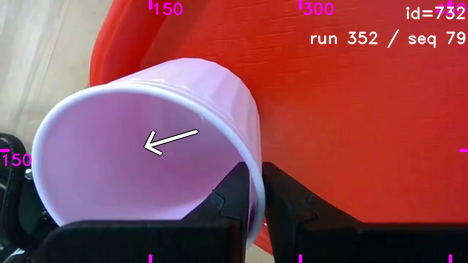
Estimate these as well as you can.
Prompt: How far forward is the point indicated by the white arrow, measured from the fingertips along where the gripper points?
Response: 4.5 centimeters.

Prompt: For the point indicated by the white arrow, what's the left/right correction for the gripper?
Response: Left by 6.8 centimeters.

